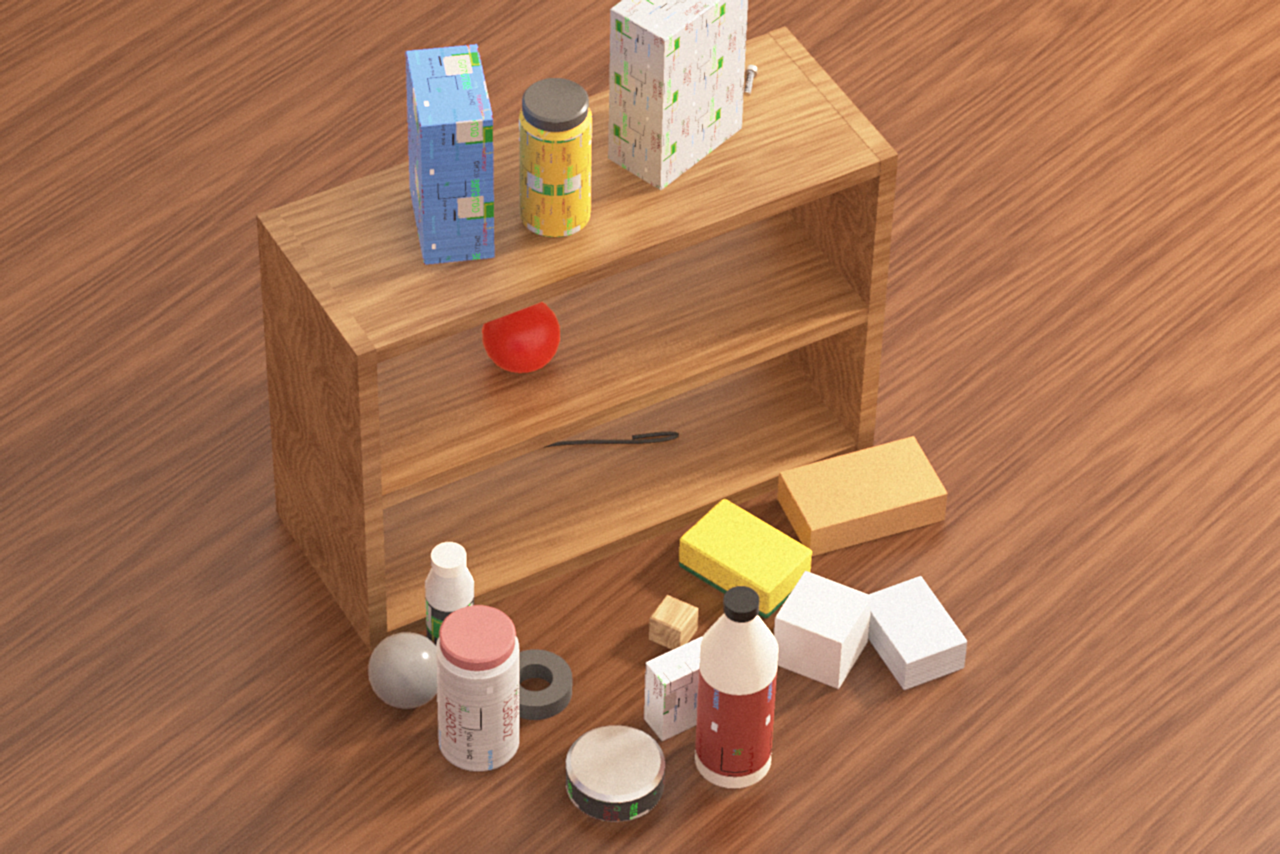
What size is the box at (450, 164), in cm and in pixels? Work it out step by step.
Physical size ≈ 18.3 cm
Opposite edges: (447, 47), (454, 261)
Size in the image = sqrt((454 - 447)^2 + (261 - 47)^2) = 214 px
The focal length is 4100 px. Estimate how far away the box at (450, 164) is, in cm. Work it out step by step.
Depth = focal length * physical size / size in the image = 4100 * 18.3 / 214 = 350.6 cm
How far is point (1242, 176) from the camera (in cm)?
410.3
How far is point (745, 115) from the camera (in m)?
3.594
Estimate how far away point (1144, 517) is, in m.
3.778
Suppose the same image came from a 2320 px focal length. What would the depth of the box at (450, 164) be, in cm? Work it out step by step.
Depth = focal length * physical size / size in the image = 2320 * 18.3 / 214 = 198.4 cm
